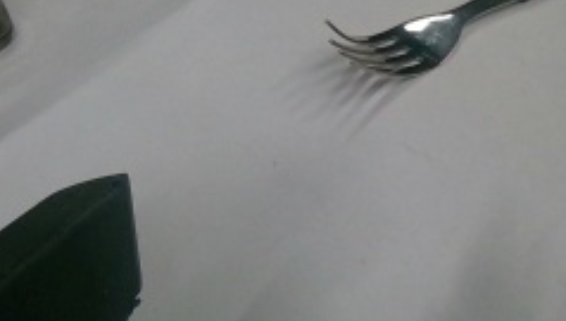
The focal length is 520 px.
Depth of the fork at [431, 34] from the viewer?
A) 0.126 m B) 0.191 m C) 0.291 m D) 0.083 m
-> B)
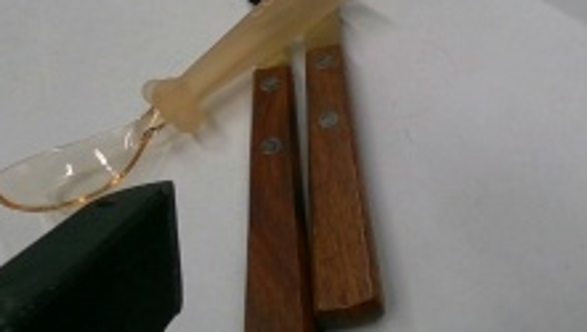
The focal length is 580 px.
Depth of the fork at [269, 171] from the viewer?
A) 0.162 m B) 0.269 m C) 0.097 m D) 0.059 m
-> A)
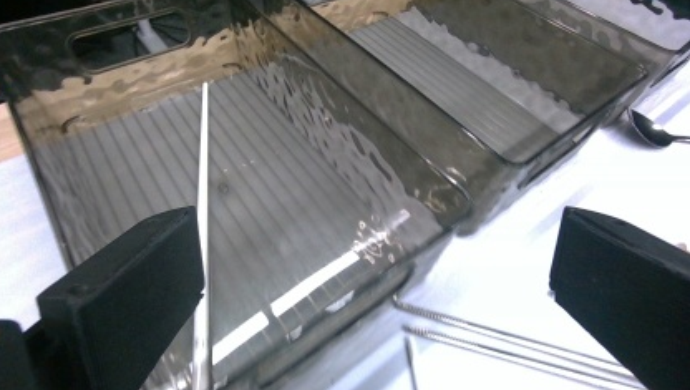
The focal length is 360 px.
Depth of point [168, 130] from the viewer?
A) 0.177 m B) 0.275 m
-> B)
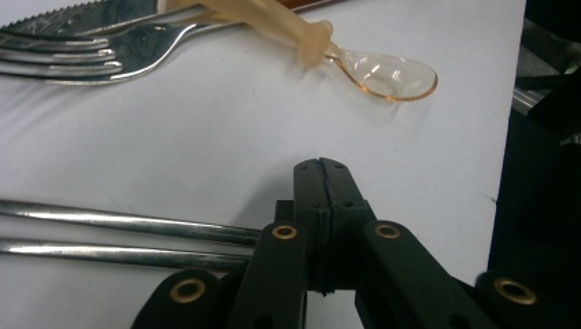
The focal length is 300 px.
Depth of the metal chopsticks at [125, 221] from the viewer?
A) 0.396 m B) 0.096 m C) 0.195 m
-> B)
